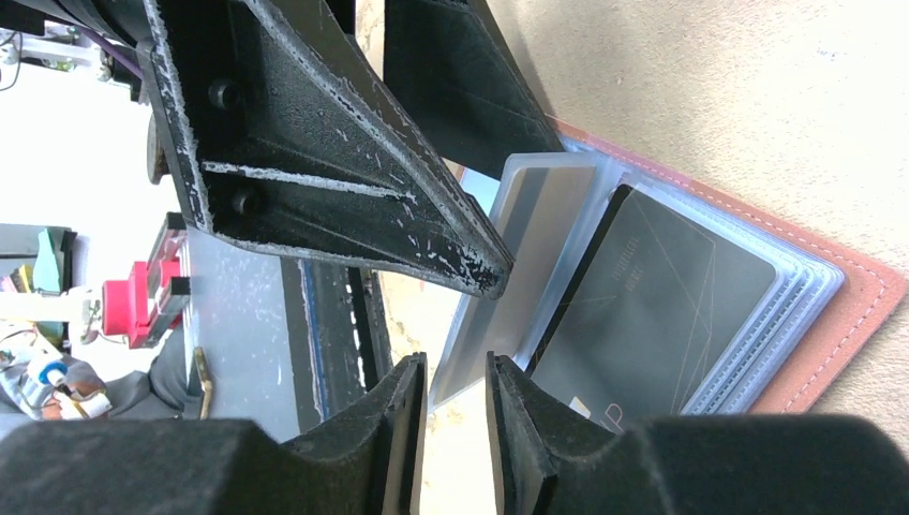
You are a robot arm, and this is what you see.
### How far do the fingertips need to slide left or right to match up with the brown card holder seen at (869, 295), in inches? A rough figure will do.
4 inches to the right

